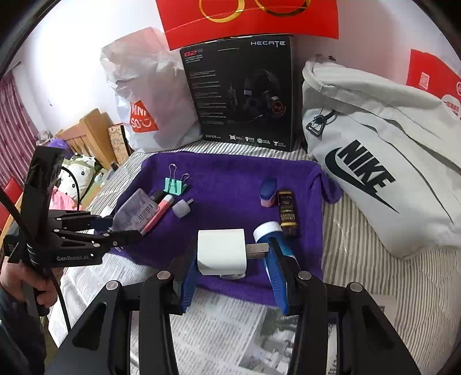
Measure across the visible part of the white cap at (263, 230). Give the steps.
Physical size ≈ 3.4 cm
Edge pixels: (253, 235), (279, 224)
Size in the image = √((279 − 253)² + (235 − 224)²) = 28 px
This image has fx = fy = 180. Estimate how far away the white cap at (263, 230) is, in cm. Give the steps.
Depth = focal length × physical size ÷ size in the image = 180 × 3.4 ÷ 28 = 21.9 cm
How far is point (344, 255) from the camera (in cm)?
19.8
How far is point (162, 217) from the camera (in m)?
0.281
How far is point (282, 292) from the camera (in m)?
0.073
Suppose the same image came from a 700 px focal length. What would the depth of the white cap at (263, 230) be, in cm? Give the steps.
Depth = focal length × physical size ÷ size in the image = 700 × 3.4 ÷ 28 = 85.0 cm
